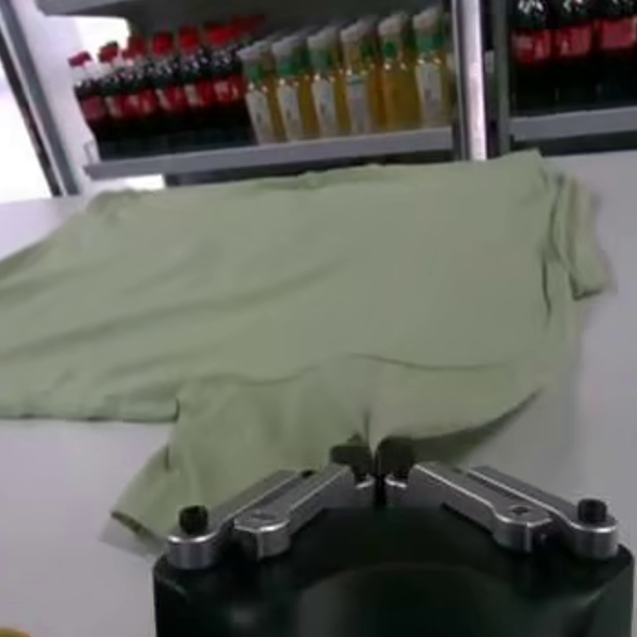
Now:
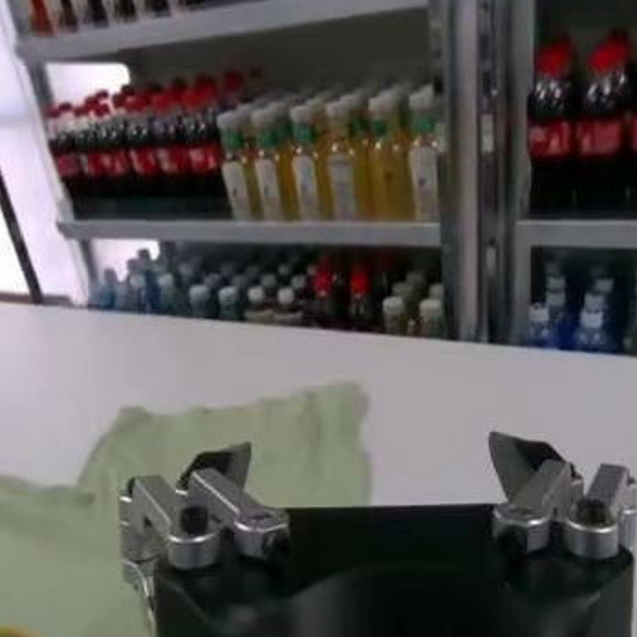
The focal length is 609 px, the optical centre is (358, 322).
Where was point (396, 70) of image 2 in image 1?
[385, 5]
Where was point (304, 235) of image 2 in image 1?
[326, 150]
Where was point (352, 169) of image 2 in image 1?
[366, 87]
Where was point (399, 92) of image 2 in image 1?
[402, 17]
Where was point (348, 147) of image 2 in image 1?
[361, 68]
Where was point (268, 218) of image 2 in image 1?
[291, 139]
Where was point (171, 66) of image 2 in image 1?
[175, 17]
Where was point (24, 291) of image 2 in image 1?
hidden
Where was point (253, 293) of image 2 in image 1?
hidden
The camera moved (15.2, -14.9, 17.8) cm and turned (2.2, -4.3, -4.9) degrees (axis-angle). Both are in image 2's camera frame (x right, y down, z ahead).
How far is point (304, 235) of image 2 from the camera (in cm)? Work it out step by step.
Same point in image 1: (326, 150)
Lens distortion: small
Without the rotation = (326, 150) rotated by (-2.2, 4.3, 4.9) degrees = (385, 175)
Shift in x = 385 - 304 = 81 px
Pixels from centre = 385 - 358 = 27 px
Depth = (focal length * move right - pixels from centre * move ahead) / shift = (609 * 15.2 - 27 * 17.8) / 81 = (9256.8 - 480.6) / 81 = 8776.2 / 81 = 108.3 cm
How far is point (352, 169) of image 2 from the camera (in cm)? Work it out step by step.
Same point in image 1: (366, 87)
Lens distortion: small
Without the rotation = (366, 87) rotated by (-2.2, 4.3, 4.9) degrees = (430, 116)
Shift in x = 430 - 352 = 78 px
Pixels from centre = 430 - 358 = 72 px
Depth = (focal length * move right - pixels from centre * move ahead) / shift = (609 * 15.2 - 72 * 17.8) / 78 = (9256.8 - 1281.6) / 78 = 7975.2 / 78 = 102.2 cm
